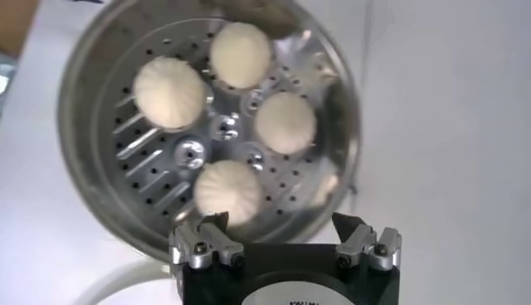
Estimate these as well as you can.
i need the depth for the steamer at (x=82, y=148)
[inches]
9.8
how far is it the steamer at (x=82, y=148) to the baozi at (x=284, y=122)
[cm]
20.6
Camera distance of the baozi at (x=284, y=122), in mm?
324
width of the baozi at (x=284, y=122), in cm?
7.1
